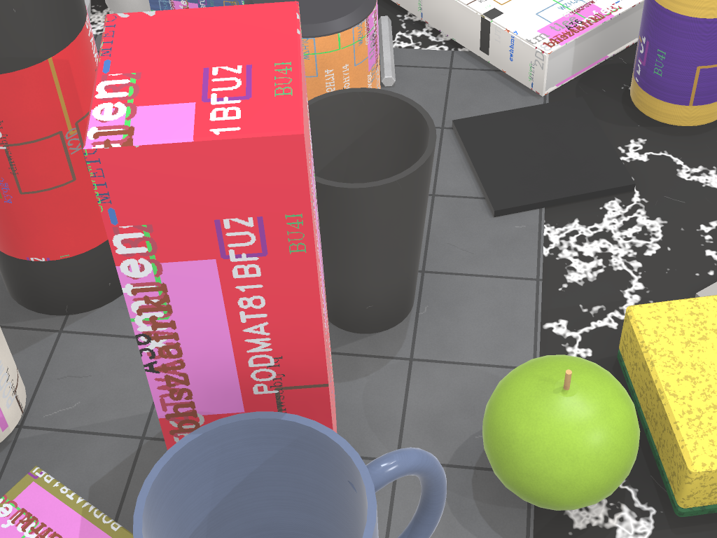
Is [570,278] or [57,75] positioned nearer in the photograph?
[57,75]

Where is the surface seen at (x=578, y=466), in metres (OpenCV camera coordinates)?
(0.087, 0.078, 0.451)

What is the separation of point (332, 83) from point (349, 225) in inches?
3.75

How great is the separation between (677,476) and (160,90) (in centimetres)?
27.2

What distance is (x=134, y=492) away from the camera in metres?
0.51

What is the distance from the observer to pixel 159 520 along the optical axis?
39.4 centimetres

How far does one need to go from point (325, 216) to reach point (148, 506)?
6.56 inches

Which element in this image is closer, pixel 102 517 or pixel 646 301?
pixel 102 517

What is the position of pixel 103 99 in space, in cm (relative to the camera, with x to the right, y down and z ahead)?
(-7.9, -5.2, 35.0)

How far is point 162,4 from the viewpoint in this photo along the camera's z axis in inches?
27.36

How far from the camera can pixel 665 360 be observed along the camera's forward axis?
1.636 feet

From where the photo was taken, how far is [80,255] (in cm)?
55.6

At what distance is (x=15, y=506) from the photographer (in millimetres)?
470

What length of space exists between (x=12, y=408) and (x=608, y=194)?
0.33m

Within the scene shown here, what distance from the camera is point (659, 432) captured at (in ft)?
1.62

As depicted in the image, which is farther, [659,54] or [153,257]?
[659,54]

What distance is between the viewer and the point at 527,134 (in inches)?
25.91
